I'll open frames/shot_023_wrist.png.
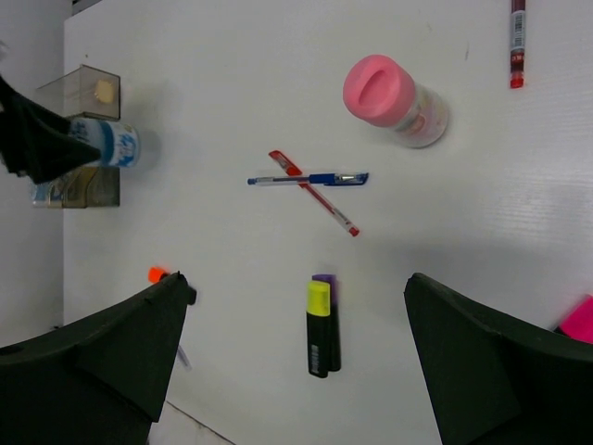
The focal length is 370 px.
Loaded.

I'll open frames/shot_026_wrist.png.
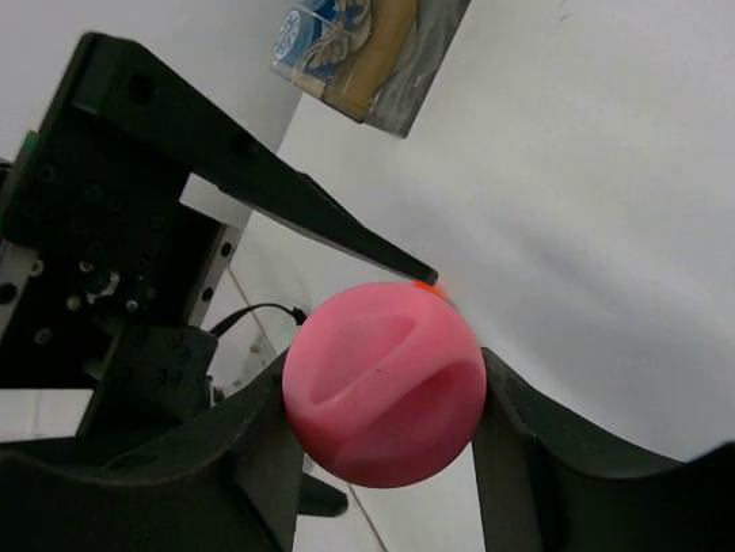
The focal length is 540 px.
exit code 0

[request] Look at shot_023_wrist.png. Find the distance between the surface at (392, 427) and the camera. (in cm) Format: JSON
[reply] {"estimate_cm": 36.6}
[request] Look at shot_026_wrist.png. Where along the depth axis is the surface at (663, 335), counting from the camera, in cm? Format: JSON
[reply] {"estimate_cm": 32.3}
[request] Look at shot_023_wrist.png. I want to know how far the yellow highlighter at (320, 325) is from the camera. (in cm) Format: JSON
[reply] {"estimate_cm": 37.9}
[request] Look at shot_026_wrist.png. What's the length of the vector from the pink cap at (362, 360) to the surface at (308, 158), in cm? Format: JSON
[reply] {"estimate_cm": 61.3}
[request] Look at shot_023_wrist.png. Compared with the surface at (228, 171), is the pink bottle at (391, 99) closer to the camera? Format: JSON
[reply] {"estimate": true}
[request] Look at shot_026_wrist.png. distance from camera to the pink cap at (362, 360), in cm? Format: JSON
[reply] {"estimate_cm": 10.8}
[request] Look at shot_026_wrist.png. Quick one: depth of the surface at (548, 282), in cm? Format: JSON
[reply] {"estimate_cm": 39.3}
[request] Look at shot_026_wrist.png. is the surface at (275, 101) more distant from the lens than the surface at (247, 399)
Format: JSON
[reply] {"estimate": true}
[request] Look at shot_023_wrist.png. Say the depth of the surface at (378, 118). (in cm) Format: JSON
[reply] {"estimate_cm": 24.2}
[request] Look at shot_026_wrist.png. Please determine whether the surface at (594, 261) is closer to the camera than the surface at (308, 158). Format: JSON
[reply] {"estimate": true}
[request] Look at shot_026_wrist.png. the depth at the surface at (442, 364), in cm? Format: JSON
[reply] {"estimate_cm": 10.2}
